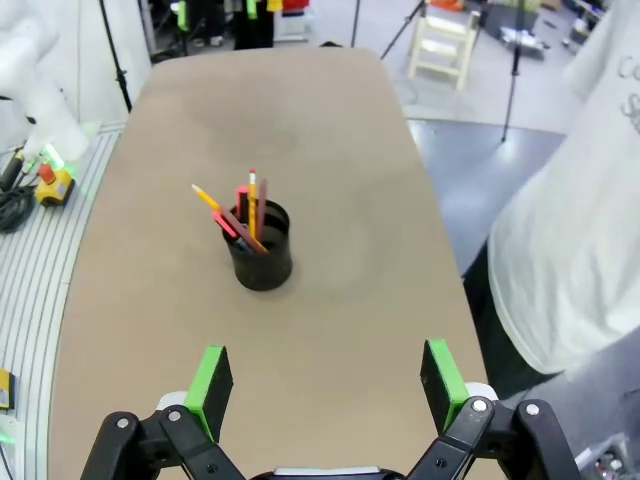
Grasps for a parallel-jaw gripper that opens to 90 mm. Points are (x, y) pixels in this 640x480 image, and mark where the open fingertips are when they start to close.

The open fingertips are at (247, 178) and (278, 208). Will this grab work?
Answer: Yes

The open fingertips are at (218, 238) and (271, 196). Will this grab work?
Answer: Yes

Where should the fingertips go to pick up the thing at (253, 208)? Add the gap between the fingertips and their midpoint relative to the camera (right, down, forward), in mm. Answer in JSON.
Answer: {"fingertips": [[217, 237], [274, 197]], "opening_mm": 90, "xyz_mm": [-91, -42, 444]}

